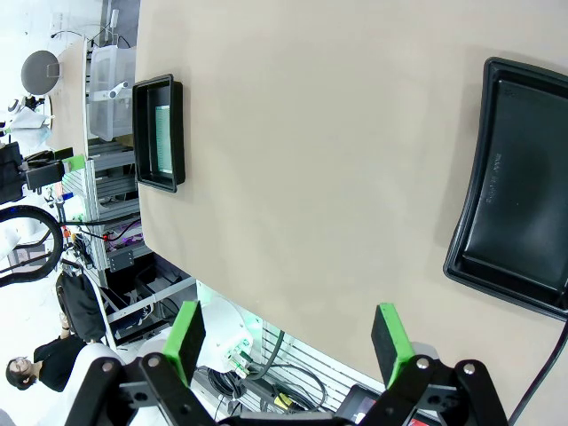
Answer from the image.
Please report the distance between the lens and point (383, 406).
(1) 3.5 centimetres
(2) 1.7 centimetres
(3) 7.2 centimetres
(4) 14.9 centimetres
3

Point (321, 147) is how far from the camera?
(1) 33.6 centimetres
(2) 53.6 centimetres
(3) 135.8 centimetres
(4) 85.3 centimetres
1

Check if point (215, 27) is closer to camera than point (201, 265).
(1) Yes
(2) No
1

quick q: point (225, 50) under 20 centimetres from the cam?
(1) No
(2) Yes
1

How far off is point (374, 298) from whoever took this picture?
(1) 21.0 centimetres
(2) 34.2 centimetres
(3) 12.9 centimetres
(4) 7.9 centimetres
2

What's the distance from my viewpoint to point (366, 230)?
(1) 16.2 centimetres
(2) 32.9 centimetres
(3) 66.6 centimetres
2

How distant is point (383, 406) from point (215, 27)?
(1) 46.7 centimetres
(2) 30.2 centimetres
1

